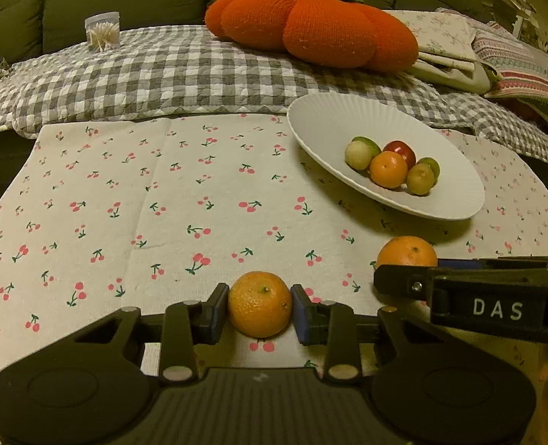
How far back from the lens is the worktop located at (150,215), in cm? Leave out the unit.
20.0

Report the depth value at the small orange located at (260,304). Use cm. Leave out the unit.
13.2

Of the spot at pixel (193,247) and the spot at pixel (378,157), which is a longer way from the camera?
spot at pixel (378,157)

what depth is the spot at pixel (243,294) at
Use cm. Leave out the unit.
13.5

Depth-wise, how much farther is the spot at pixel (187,177) than the spot at pixel (353,279), in cm? Leave out the unit.
5.8

Depth estimate for the spot at pixel (165,205), please. Use cm. Leave out the unit.
20.9

